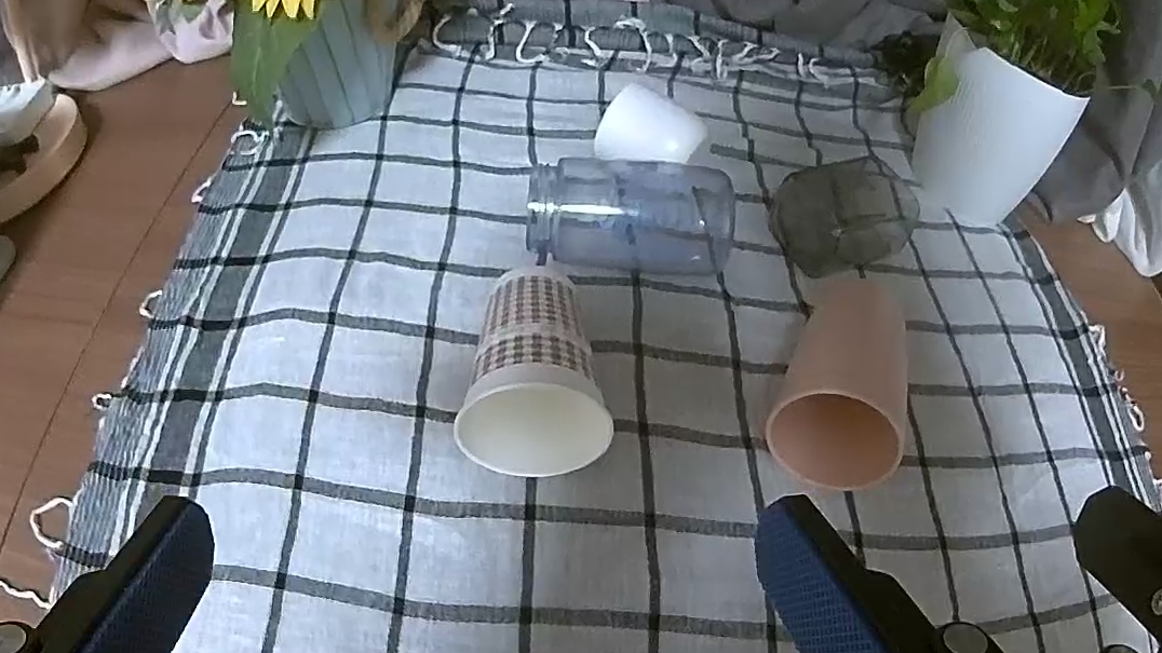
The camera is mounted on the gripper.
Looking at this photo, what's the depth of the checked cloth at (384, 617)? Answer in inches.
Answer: Roughly 11.1 inches
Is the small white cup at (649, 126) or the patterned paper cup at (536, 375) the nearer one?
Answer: The patterned paper cup
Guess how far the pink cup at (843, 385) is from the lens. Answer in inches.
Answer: Roughly 10.9 inches
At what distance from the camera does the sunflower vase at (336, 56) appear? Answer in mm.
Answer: Roughly 462 millimetres
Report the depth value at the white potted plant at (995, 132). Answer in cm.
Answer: Roughly 38.1 centimetres
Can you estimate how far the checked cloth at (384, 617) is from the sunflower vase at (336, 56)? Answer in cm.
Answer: Roughly 38.3 centimetres
